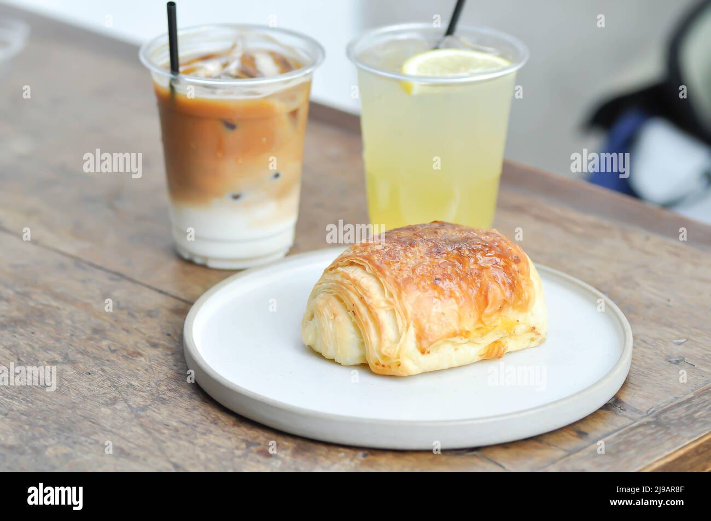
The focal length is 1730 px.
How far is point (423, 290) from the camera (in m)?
0.811
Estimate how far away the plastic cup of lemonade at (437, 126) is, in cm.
91.1
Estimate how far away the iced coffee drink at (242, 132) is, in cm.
90.8
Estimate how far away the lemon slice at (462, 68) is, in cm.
90.2
